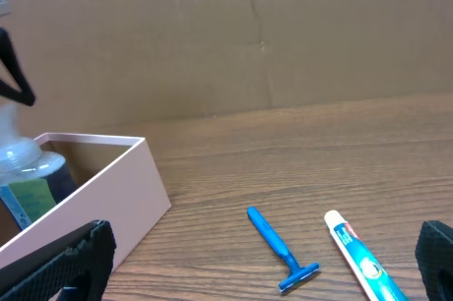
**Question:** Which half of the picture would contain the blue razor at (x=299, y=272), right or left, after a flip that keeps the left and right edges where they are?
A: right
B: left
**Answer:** A

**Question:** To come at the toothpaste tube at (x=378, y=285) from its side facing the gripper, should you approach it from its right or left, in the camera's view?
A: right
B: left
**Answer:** B

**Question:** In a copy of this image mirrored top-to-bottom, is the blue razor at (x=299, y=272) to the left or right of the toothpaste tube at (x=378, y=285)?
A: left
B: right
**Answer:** A

